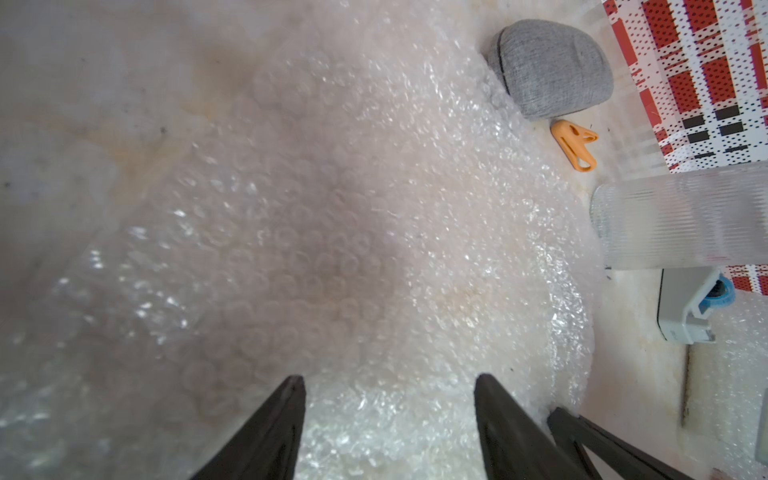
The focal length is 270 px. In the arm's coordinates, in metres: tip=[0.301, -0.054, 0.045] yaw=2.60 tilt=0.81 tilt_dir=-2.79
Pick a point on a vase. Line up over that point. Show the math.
Vase: at (681, 225)
Going straight down, the gripper lands at: (346, 364)
Gap right in the picture ~ 0.286 m
Gap up in the picture ~ 0.076 m
Picture right, in the arm's axes = (cos(yaw), sin(yaw)) = (cos(2.60), sin(2.60)) = (-0.857, 0.516)
Picture up, in the arm's axes = (-sin(yaw), cos(yaw)) = (-0.516, -0.857)
Move = gap right * picture right + gap up * picture up = 0.286 * (-0.857, 0.516) + 0.076 * (-0.516, -0.857) = (-0.284, 0.082) m
Goal = tip + move = (0.301, -0.054) + (-0.284, 0.082) = (0.017, 0.028) m
Distance to move = sqrt((-0.284)**2 + 0.082**2) = 0.296 m
Lined up before moving (within 0.02 m)? 0.296 >= 0.02, so no
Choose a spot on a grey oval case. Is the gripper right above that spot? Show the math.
Grey oval case: at (549, 69)
Going straight down, the gripper lands at: (346, 364)
Gap right in the picture ~ 0.122 m
Gap up in the picture ~ 0.162 m
Picture right, in the arm's axes = (cos(yaw), sin(yaw)) = (cos(2.60), sin(2.60)) = (-0.857, 0.516)
Picture up, in the arm's axes = (-sin(yaw), cos(yaw)) = (-0.516, -0.857)
Move = gap right * picture right + gap up * picture up = 0.122 * (-0.857, 0.516) + 0.162 * (-0.516, -0.857) = (-0.188, -0.076) m
Goal = tip + move = (0.301, -0.054) + (-0.188, -0.076) = (0.113, -0.130) m
Distance to move = sqrt((-0.188)**2 + (-0.076)**2) = 0.203 m
Lined up (within 0.02 m)? 0.203 >= 0.02, so no
